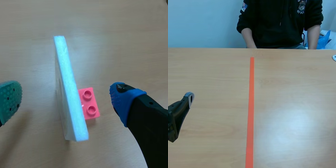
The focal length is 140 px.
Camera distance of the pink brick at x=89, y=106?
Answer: The depth is 14.7 centimetres.
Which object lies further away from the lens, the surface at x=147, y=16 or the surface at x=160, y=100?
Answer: Farther: the surface at x=147, y=16
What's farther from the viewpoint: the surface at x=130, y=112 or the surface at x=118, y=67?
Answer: the surface at x=118, y=67
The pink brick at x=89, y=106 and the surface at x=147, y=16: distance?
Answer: About 18.9 centimetres, straight-line.
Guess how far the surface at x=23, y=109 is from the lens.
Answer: I'd say 14.5 centimetres.
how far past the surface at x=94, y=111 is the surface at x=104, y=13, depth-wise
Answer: It's 6.8 centimetres deeper.
